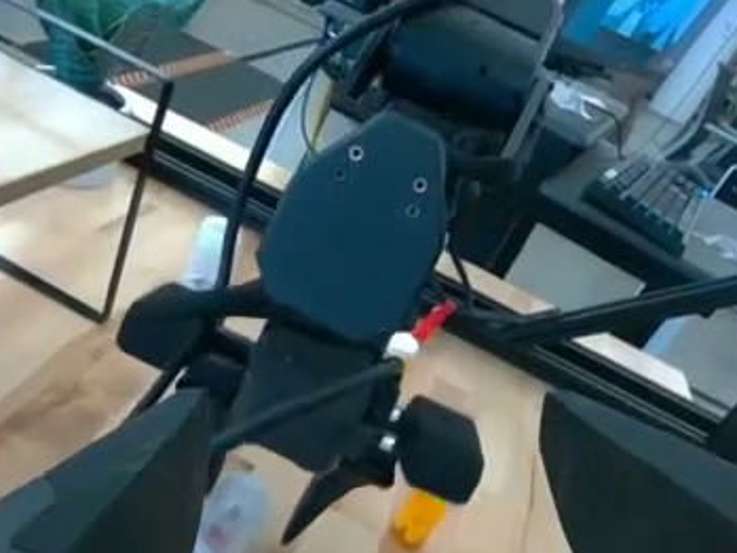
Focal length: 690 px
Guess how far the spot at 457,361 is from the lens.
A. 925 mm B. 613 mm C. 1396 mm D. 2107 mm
B

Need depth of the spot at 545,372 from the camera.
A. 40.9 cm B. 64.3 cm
B

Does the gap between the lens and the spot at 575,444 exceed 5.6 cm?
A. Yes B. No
A

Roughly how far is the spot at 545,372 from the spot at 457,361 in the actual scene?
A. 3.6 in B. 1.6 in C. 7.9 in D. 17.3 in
A

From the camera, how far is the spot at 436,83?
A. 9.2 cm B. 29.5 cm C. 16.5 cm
B

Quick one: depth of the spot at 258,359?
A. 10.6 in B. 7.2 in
A

